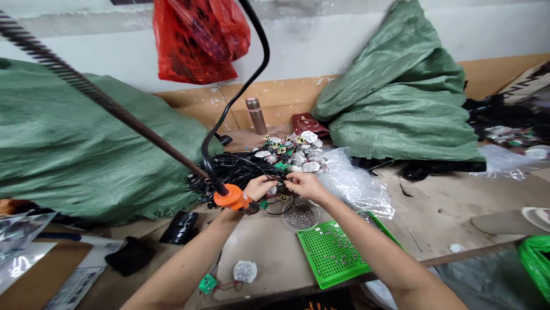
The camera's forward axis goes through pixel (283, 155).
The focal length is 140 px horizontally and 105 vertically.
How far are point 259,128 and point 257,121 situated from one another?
69 mm

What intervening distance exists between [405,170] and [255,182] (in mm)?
587

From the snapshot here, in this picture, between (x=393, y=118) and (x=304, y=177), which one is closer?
(x=304, y=177)

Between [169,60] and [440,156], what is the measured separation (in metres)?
0.989

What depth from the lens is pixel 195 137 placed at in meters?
0.509

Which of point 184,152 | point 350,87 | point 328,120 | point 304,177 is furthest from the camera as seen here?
point 328,120

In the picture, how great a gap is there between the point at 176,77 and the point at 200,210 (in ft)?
2.063

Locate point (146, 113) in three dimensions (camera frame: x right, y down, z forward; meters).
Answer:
(-0.411, -0.169, 0.410)

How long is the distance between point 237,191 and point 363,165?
1.922 feet

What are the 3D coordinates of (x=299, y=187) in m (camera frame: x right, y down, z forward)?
(0.042, 0.111, 0.354)

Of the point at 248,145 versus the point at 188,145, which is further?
the point at 248,145

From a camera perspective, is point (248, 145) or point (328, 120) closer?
point (328, 120)

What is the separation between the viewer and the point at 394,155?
487 mm

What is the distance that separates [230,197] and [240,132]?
2.513 feet

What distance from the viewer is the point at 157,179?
41.8 centimetres

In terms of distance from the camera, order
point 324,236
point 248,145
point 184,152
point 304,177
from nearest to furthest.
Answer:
point 304,177 → point 324,236 → point 184,152 → point 248,145

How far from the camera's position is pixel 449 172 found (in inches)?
21.28

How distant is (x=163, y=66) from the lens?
1.420 feet

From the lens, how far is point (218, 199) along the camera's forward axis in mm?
172

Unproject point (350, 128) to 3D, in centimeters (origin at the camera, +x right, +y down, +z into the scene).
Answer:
(27.5, -14.6, 55.0)

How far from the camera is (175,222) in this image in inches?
18.09

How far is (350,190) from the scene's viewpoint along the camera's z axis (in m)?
0.434

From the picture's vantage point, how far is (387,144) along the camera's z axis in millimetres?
476
